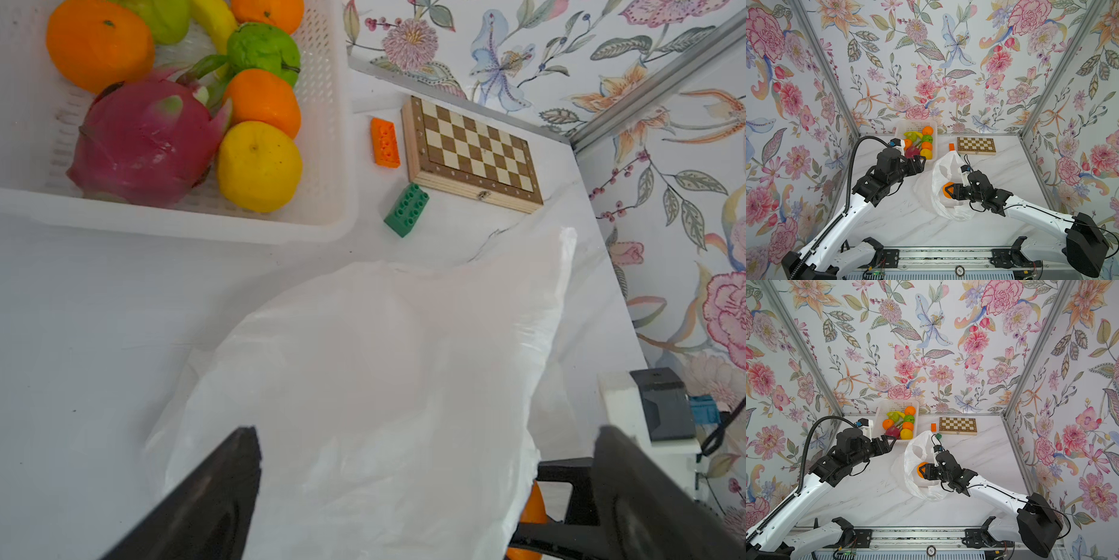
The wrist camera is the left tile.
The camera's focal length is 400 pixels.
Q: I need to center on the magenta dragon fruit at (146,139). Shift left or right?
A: Pretty sure it's left.
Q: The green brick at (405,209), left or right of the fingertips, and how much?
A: 0.022 metres left or so.
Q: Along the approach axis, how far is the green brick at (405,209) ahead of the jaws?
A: About 0.389 metres.
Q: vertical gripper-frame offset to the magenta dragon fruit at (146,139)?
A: Moving 0.007 metres up aligns it.
